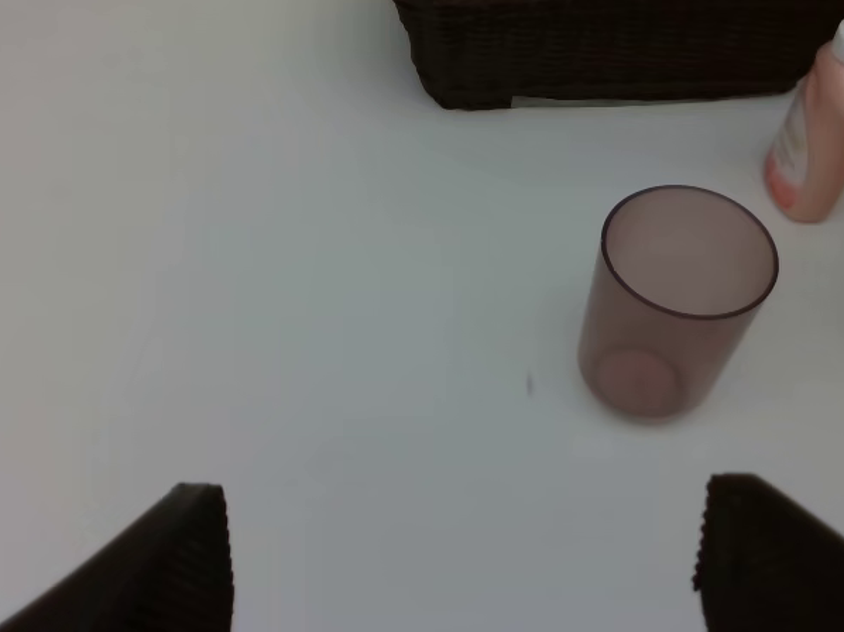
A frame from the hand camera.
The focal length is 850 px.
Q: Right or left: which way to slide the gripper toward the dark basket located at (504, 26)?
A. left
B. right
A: B
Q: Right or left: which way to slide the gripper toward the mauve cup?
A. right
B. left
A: A
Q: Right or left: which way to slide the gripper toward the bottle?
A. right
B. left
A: A
